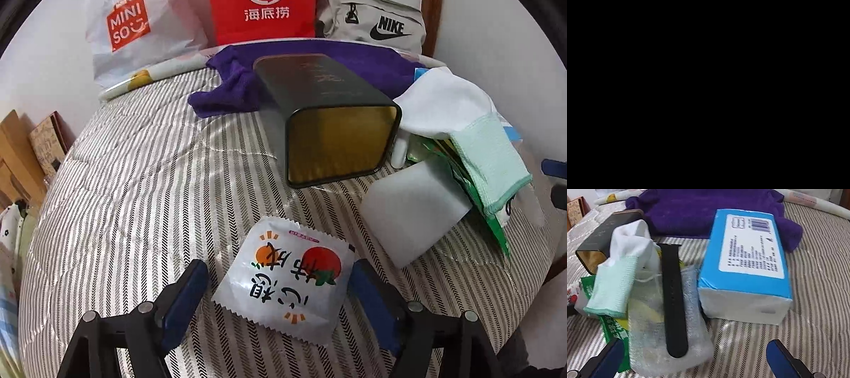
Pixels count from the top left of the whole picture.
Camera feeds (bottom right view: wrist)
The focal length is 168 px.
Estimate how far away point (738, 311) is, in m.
0.167
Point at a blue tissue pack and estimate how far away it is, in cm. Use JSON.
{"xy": [749, 259], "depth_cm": 16.1}
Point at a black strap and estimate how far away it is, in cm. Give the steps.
Pixel: (673, 297)
Edge pixels: (663, 301), (683, 299)
Size in pixels = sqrt((683 - 663)**2 + (301 - 299)**2) = 20 px
Physical size ~ 2.1 cm
Depth = focal length * physical size / size in pixels = 168 * 2.1 / 20 = 17.6 cm
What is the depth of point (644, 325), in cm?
14.1
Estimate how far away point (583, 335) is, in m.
0.198
